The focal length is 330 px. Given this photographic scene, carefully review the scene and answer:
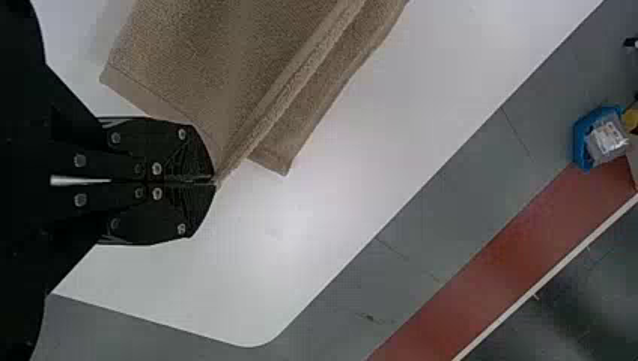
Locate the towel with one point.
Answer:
[218, 60]

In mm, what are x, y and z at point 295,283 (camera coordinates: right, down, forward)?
(-35, 130, 407)

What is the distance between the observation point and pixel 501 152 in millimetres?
1598

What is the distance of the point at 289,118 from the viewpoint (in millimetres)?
301

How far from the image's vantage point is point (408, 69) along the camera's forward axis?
1.069 feet

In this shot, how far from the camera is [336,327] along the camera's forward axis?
180.1 centimetres

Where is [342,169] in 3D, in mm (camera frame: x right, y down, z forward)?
(20, -11, 353)

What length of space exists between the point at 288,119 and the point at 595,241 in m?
2.954

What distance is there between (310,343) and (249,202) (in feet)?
5.594

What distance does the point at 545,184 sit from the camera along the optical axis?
6.049 feet

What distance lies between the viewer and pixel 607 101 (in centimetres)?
168.8

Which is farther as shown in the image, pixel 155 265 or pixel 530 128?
pixel 530 128

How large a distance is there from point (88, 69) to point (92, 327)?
143.4 cm

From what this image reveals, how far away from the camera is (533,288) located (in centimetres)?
240.4

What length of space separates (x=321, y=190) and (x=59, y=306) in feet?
4.436

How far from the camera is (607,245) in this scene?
2.490m

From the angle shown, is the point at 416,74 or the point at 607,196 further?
the point at 607,196

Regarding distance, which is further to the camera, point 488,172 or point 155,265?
point 488,172
